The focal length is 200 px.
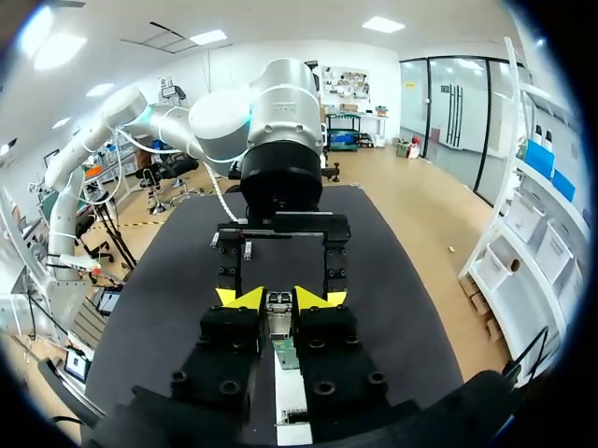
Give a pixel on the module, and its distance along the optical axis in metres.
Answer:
(277,311), 0.114 metres

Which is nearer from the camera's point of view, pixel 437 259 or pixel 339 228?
pixel 339 228

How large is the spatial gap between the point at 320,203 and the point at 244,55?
3.933 meters

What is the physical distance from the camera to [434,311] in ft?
0.845

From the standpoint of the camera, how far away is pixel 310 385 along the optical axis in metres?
0.046

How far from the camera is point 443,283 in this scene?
1.020 meters

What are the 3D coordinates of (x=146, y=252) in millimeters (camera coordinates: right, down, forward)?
(-403, 100, 455)

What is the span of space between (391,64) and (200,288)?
193.82 inches

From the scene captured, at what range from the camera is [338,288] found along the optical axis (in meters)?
0.166

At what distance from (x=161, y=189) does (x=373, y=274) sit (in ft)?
11.200

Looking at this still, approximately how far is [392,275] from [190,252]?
0.472 meters

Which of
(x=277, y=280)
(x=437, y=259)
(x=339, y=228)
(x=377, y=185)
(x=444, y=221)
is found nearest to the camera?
(x=339, y=228)

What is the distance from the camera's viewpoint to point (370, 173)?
2566 millimetres

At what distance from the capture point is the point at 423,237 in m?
1.427

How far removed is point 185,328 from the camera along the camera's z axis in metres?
0.281

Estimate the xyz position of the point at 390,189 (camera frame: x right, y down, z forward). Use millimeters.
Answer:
(1251, -340, 2153)

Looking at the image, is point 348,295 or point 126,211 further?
point 126,211

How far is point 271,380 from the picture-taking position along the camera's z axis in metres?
0.210
